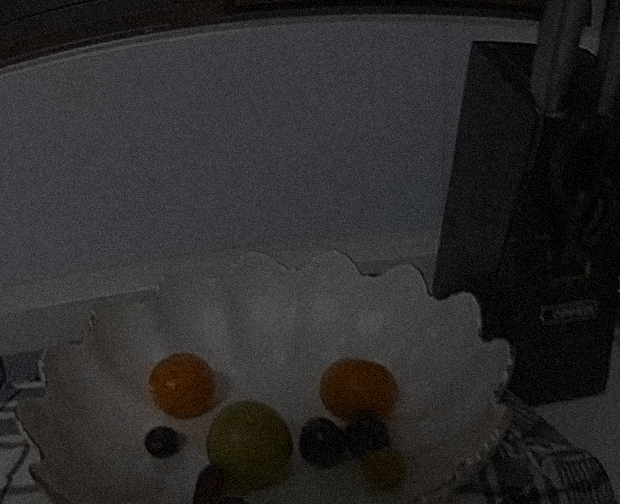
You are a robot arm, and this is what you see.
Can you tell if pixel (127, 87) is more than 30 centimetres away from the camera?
yes
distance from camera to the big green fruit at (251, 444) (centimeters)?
approximately 28.5 centimetres
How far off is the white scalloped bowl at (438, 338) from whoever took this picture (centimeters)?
approximately 36.3 centimetres
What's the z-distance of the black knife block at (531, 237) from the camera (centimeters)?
approximately 32.5 centimetres
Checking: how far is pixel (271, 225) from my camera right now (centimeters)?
approximately 49.3 centimetres
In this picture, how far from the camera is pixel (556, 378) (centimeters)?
approximately 34.8 centimetres
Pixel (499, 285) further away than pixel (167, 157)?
no
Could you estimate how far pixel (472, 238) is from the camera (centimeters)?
approximately 38.3 centimetres
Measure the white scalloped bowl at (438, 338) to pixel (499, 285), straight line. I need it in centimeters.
approximately 5.3 centimetres
